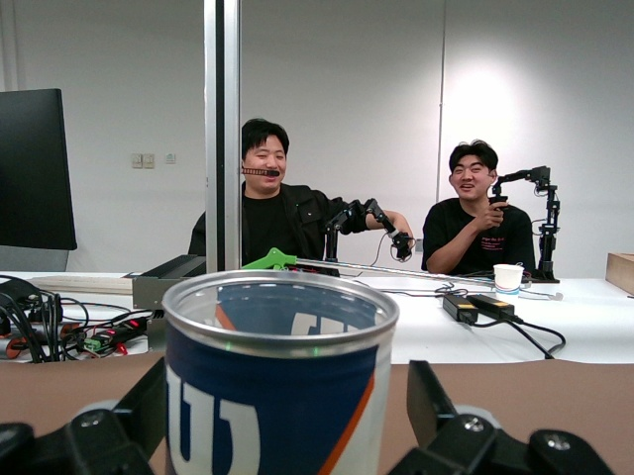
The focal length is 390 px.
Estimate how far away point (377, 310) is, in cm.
14.1
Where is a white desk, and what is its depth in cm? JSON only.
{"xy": [555, 326], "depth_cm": 76.9}
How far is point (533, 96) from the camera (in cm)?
334.1
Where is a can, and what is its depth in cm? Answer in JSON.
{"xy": [276, 396], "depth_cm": 10.2}
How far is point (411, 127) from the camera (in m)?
3.352
